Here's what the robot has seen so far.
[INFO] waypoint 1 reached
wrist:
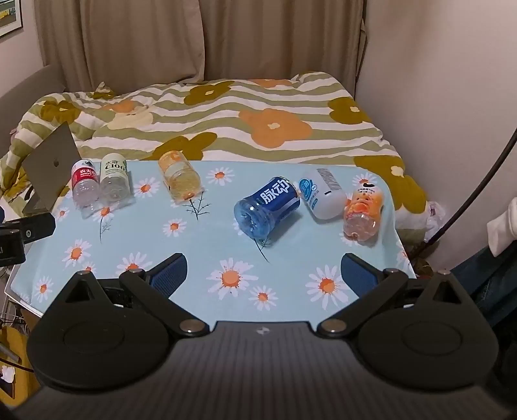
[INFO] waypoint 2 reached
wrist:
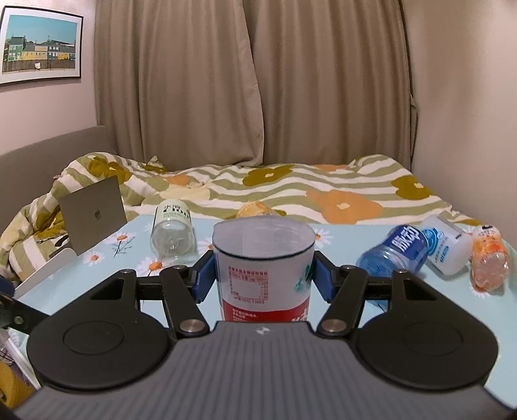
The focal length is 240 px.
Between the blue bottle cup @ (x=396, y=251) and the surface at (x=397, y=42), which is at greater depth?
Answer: The surface at (x=397, y=42).
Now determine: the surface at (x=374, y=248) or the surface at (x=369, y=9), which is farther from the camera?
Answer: The surface at (x=369, y=9).
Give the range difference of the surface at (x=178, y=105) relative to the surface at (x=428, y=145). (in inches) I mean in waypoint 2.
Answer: 18.7 inches.
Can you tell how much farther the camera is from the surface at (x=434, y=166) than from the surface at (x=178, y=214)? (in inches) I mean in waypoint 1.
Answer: 13.0 inches.
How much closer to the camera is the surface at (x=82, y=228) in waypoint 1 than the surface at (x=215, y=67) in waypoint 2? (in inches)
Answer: 38.0 inches.
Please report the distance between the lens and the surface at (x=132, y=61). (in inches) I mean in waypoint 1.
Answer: 48.9 inches.
